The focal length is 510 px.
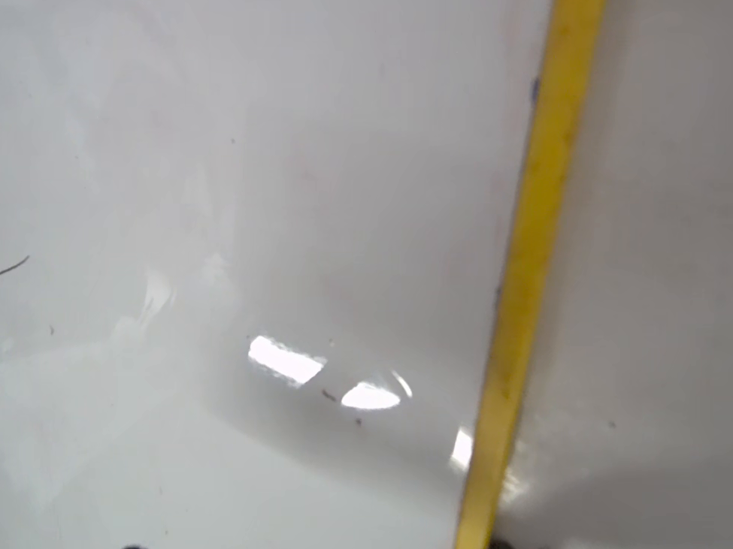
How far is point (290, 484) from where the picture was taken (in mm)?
114

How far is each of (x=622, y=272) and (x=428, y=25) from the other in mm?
43

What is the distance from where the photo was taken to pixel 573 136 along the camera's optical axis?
0.072 m

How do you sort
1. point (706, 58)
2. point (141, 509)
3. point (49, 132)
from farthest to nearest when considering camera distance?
point (141, 509) → point (49, 132) → point (706, 58)

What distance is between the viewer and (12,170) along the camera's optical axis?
12.0cm

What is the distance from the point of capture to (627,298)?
7.7 cm

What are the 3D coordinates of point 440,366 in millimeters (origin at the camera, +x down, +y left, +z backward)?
(16, -13, -92)

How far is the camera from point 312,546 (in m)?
0.117

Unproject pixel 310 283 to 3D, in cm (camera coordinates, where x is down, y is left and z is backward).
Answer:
(0.2, 1.1, -9.6)

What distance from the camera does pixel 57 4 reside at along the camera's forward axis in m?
0.101

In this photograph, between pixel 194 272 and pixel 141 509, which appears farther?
pixel 141 509

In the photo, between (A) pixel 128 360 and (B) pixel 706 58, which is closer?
(B) pixel 706 58

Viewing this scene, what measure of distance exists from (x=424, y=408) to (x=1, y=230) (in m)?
0.120

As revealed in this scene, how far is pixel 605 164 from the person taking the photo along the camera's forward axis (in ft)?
0.237

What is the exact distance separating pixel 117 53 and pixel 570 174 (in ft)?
0.282

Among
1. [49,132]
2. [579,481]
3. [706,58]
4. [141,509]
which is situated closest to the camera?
[706,58]

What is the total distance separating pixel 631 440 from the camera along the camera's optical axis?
8.3 centimetres

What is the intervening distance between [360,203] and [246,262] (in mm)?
28

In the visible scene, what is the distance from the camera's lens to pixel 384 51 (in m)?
0.079

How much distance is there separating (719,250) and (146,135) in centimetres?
9.8

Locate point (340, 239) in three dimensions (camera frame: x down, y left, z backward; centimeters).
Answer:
(-0.6, 0.5, -9.1)

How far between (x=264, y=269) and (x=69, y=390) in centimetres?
8.1

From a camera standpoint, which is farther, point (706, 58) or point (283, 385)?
point (283, 385)
